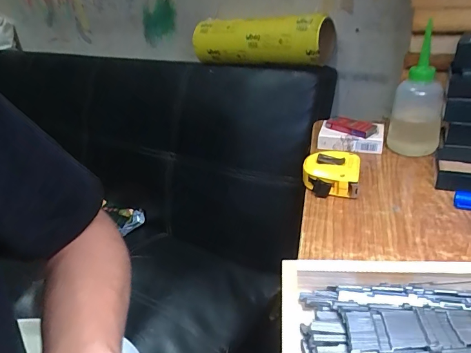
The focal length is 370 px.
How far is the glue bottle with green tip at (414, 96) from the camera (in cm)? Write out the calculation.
Edge pixels: (431, 18), (407, 156)
Actual size ~ 18.2 cm
Size in the image = sqrt((431 - 407)**2 + (156 - 18)**2) = 140 px
Depth = focal length * actual size / size in the image = 370 * 18.2 / 140 = 48.1 cm
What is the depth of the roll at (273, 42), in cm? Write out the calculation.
Edge pixels: (191, 38), (336, 38)
Actual size ~ 31.9 cm
Size in the image = 336 - 191 = 145 px
Depth = focal length * actual size / size in the image = 370 * 31.9 / 145 = 81.4 cm
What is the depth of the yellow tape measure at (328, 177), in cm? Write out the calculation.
Edge pixels: (302, 174), (359, 174)
Actual size ~ 7.0 cm
Size in the image = 359 - 302 = 57 px
Depth = focal length * actual size / size in the image = 370 * 7.0 / 57 = 45.4 cm
